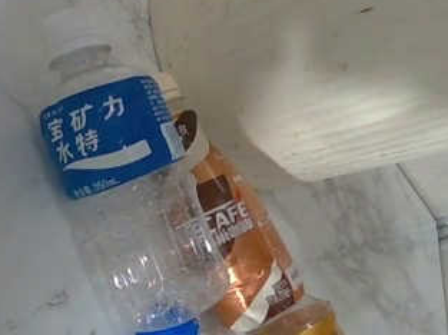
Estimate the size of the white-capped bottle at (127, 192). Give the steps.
Actual size ≈ 16.1 cm
Edges: (64, 12), (173, 324)
Size in pixels = √((173 − 64)² + (324 − 12)²) = 330 px
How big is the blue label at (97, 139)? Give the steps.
Actual size ≈ 6.0 cm
Edges: (52, 157), (168, 111)
Size in pixels = √((168 − 52)² + (157 − 111)²) = 125 px
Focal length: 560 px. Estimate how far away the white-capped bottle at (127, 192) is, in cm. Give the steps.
Distance from the camera = focal length × actual size ÷ size in pixels = 560 × 16.1 ÷ 330 = 27.3 cm
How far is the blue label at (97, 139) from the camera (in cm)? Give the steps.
Distance from the camera = focal length × actual size ÷ size in pixels = 560 × 6.0 ÷ 125 = 26.9 cm
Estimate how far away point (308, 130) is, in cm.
37.3
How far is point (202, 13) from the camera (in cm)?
37.0
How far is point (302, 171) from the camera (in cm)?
41.8
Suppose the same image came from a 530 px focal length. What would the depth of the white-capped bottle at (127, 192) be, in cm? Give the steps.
Distance from the camera = focal length × actual size ÷ size in pixels = 530 × 16.1 ÷ 330 = 25.9 cm
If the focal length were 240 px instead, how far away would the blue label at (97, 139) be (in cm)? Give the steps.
Distance from the camera = focal length × actual size ÷ size in pixels = 240 × 6.0 ÷ 125 = 11.5 cm
